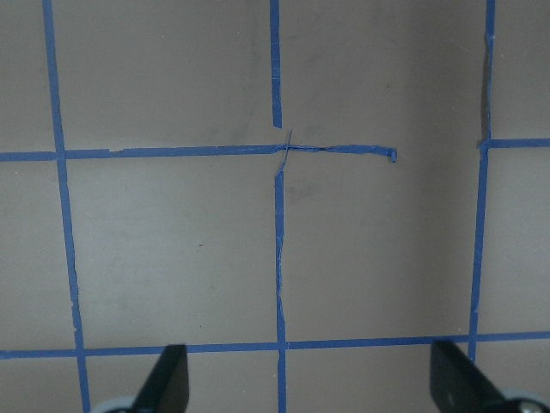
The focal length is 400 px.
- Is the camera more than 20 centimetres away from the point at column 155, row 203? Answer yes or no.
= yes
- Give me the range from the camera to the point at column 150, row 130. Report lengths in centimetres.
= 44.8
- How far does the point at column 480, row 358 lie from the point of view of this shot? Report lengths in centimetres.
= 50.2
